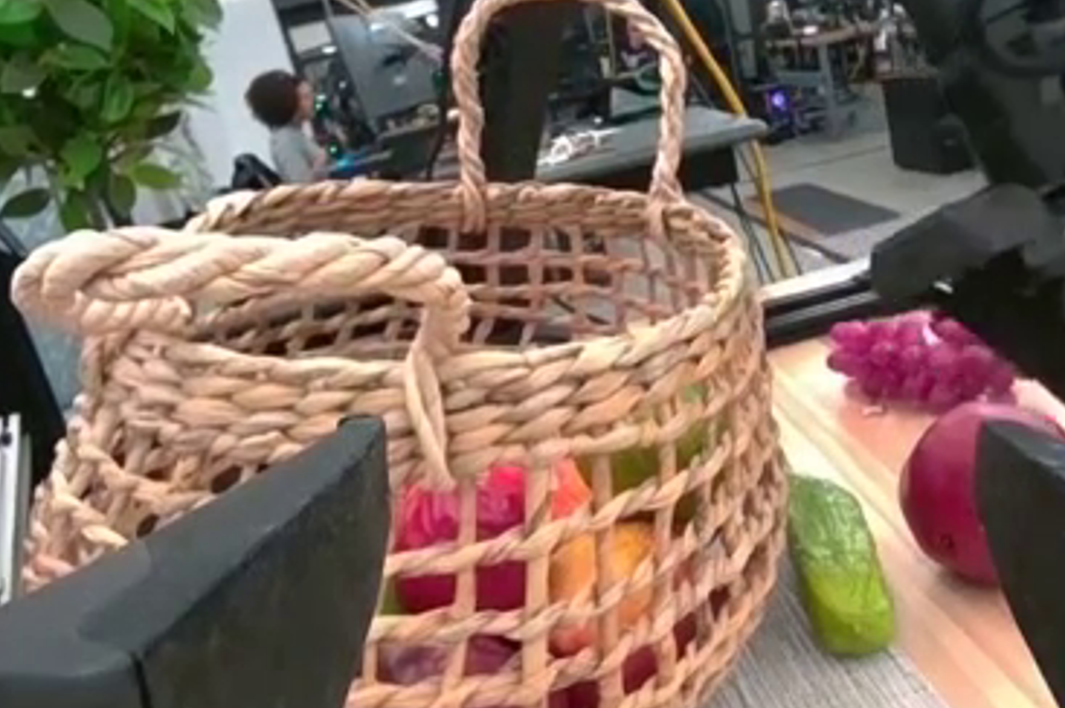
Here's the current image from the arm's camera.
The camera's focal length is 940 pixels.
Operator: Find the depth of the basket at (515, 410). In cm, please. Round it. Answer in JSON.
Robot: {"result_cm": 25}
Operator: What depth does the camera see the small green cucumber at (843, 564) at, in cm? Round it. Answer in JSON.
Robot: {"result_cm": 40}
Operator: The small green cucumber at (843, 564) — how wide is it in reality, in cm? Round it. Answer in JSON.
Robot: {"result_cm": 3}
